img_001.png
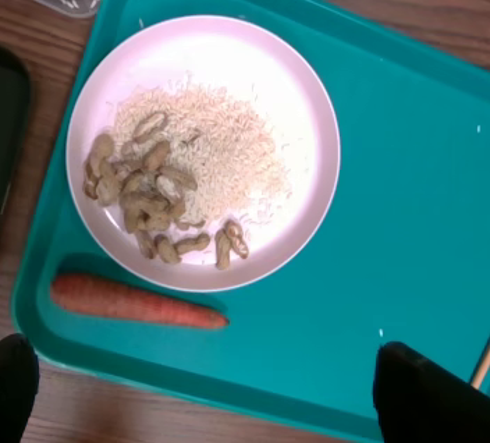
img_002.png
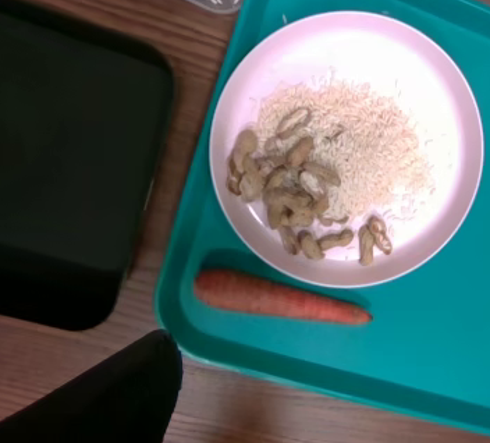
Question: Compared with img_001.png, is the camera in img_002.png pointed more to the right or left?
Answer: Left

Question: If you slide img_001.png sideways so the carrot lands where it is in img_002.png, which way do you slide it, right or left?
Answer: Right

